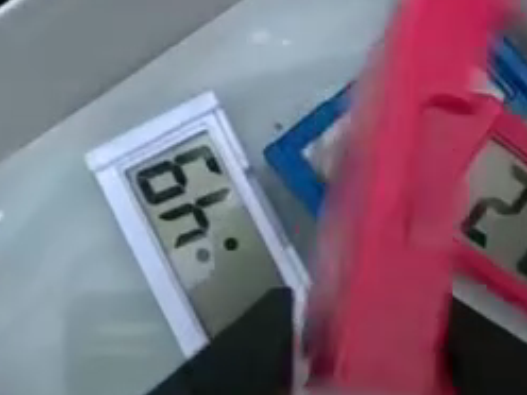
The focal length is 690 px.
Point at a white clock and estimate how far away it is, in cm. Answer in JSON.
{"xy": [213, 253], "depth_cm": 17.0}
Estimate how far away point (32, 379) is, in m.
0.169
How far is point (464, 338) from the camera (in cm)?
8.7
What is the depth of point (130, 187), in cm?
16.9
